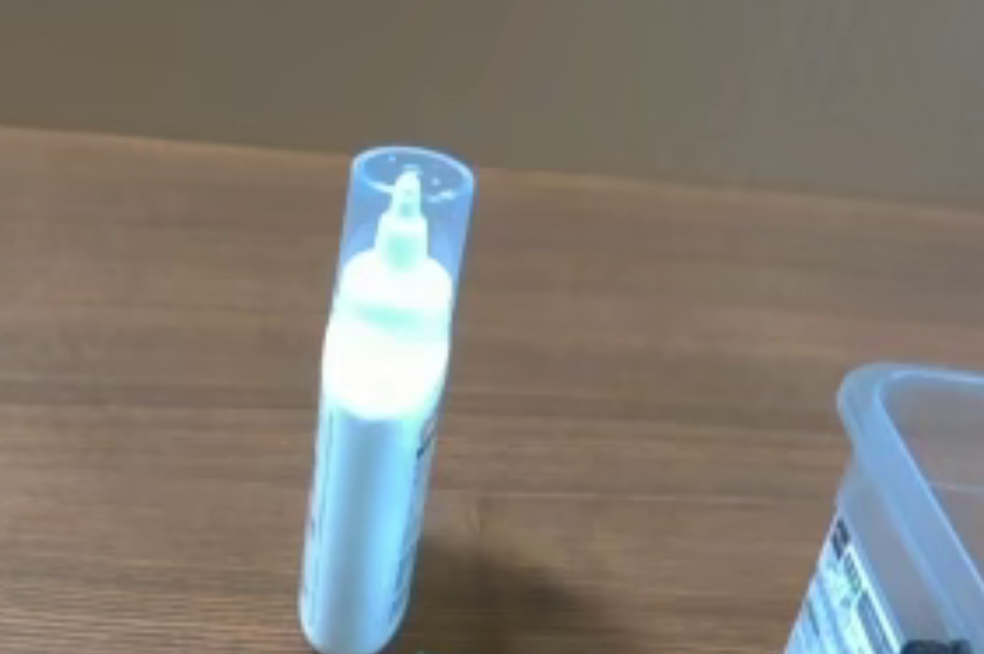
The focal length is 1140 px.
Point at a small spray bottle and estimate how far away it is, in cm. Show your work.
Pixel: (404, 225)
Edge pixels: (322, 398), (437, 415)
Apparent size = √((437 - 322)² + (415 - 398)²) = 116 px
Real size ≈ 2.8 cm
Distance = focal length × real size / apparent size = 1140 × 2.8 / 116 = 27.5 cm
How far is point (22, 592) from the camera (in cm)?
33.1
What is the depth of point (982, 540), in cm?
31.0
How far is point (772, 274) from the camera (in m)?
0.56
